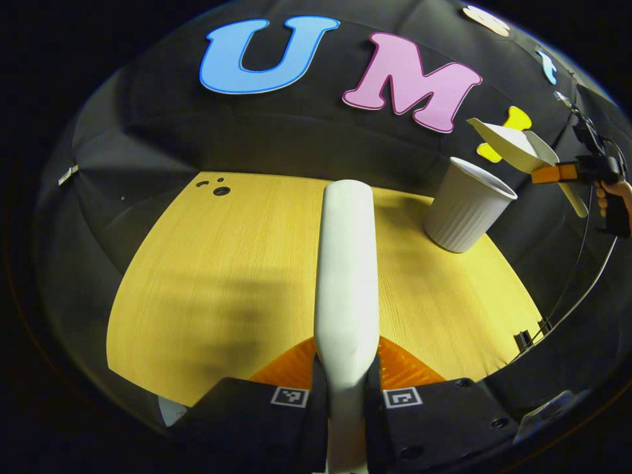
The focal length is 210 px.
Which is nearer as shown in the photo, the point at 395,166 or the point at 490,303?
the point at 490,303

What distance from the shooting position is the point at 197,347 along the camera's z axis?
26.1cm

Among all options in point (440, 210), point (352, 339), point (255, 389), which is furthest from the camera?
point (440, 210)

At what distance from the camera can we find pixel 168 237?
42.7 centimetres

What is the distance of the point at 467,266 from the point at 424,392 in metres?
0.55

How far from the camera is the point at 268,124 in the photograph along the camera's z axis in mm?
502

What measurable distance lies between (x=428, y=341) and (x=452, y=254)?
310 millimetres

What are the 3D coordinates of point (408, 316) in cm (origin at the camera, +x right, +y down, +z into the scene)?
(17.2, 17.3, 34.7)

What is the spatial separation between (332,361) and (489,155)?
810 millimetres

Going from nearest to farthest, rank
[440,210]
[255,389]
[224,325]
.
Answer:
[255,389]
[224,325]
[440,210]

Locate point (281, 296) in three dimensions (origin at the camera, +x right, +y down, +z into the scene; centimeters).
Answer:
(-6.4, 12.0, 36.0)

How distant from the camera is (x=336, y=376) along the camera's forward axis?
0.09 m

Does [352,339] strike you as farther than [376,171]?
No

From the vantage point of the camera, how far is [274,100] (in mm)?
434

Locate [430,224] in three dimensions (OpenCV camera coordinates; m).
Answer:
(0.322, -0.041, 0.529)

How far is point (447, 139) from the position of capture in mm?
487

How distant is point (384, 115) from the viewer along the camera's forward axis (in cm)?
45.7

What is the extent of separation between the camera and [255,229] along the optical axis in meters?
0.48

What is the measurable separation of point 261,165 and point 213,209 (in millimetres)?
232

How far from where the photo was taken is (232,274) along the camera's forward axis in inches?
15.04

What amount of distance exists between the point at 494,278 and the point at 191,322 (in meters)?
0.74

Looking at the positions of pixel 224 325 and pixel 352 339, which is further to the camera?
pixel 224 325

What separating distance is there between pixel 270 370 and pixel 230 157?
0.69m
